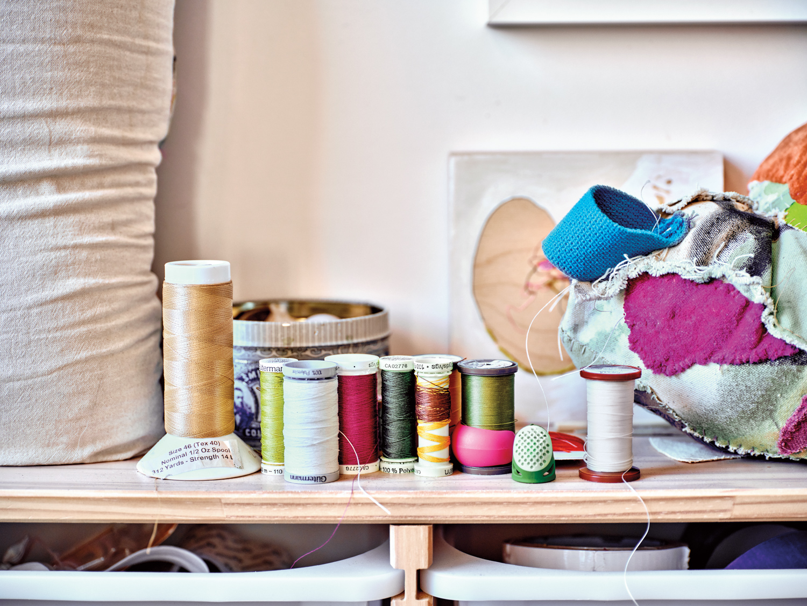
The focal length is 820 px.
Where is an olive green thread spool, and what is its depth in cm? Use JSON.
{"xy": [272, 415], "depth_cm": 36.4}
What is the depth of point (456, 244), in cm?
45.3
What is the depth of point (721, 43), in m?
0.450
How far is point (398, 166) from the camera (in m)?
0.458
